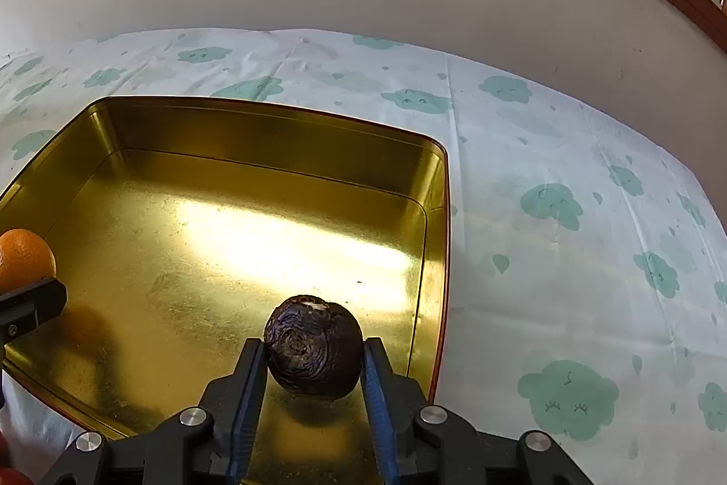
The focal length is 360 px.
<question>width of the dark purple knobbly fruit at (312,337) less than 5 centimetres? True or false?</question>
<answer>True</answer>
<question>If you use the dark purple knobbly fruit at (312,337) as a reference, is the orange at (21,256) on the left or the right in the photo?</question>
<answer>Left</answer>
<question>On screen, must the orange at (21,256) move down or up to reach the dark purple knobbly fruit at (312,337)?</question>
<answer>Down</answer>
